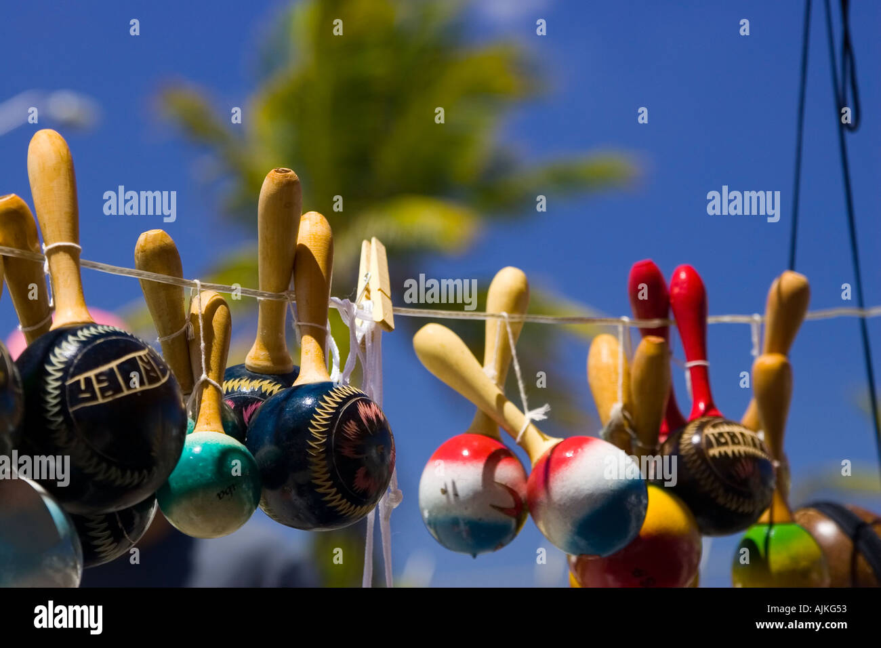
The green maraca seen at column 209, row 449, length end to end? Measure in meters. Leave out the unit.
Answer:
0.163
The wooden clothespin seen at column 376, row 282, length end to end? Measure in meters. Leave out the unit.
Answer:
0.072
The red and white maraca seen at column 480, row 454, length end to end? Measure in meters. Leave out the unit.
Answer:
0.220
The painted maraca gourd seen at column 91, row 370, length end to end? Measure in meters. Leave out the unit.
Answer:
0.231
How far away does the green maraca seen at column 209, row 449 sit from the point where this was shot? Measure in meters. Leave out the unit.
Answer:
1.050
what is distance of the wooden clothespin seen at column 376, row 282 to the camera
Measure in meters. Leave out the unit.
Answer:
1.247
